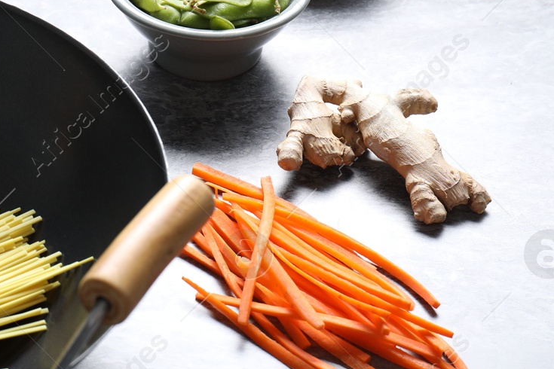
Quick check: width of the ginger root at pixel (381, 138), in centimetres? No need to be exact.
5cm
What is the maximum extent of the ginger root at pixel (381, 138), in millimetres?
113mm
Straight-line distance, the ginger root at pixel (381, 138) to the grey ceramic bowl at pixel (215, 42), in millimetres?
100mm
